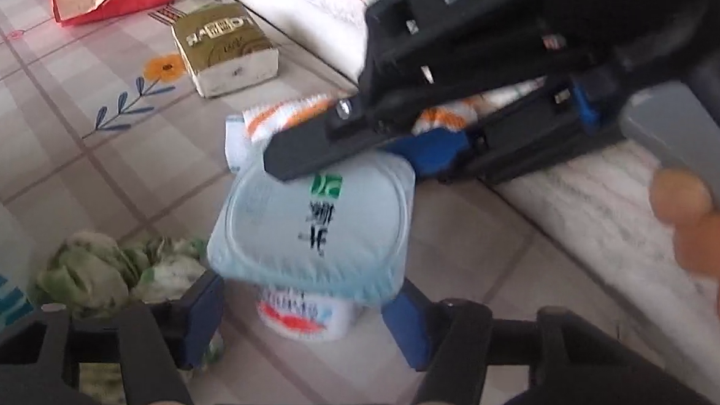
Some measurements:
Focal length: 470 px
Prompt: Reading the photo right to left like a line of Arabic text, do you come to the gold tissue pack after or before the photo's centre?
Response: after

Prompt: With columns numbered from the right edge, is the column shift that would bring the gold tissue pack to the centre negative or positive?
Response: negative

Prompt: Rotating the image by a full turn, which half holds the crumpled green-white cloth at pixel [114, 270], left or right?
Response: left

